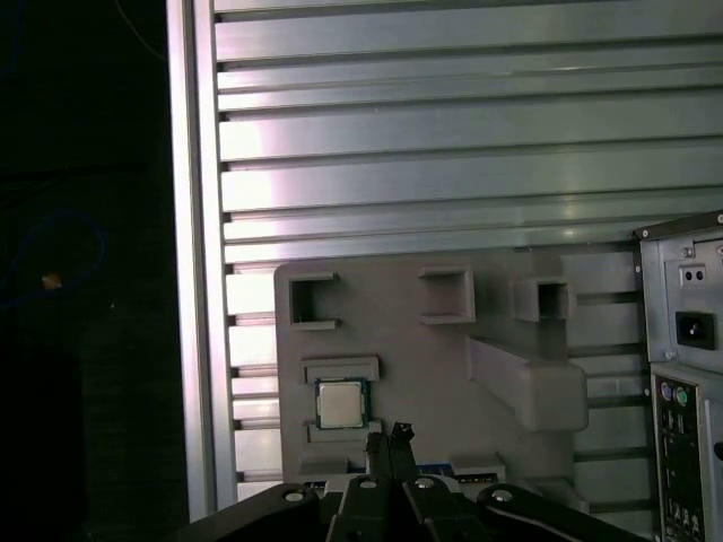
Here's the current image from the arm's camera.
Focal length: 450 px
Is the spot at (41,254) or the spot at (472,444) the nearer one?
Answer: The spot at (472,444)
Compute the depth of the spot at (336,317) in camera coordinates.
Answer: Approximately 340 mm
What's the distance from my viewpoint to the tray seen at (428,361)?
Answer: Approximately 337 mm
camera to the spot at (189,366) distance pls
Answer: Approximately 345 mm
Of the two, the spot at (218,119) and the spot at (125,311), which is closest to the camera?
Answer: The spot at (218,119)
